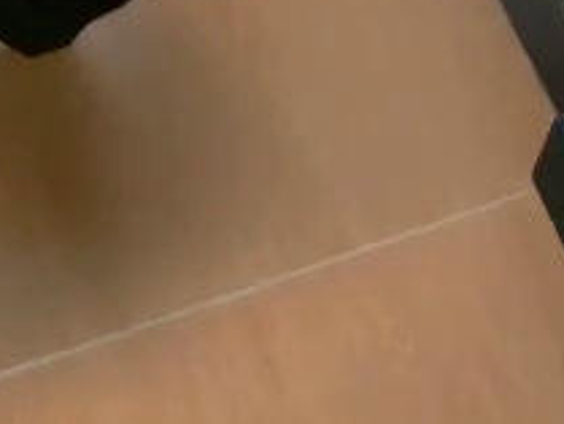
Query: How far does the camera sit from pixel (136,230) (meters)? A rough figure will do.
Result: ~0.80 m
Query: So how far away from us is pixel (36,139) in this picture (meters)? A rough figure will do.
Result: ~0.80 m
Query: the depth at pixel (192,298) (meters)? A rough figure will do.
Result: ~0.79 m
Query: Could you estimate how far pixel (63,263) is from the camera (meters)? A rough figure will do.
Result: ~0.77 m
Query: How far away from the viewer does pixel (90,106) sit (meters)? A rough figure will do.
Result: ~0.83 m
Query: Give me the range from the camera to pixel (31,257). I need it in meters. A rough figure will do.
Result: ~0.77 m
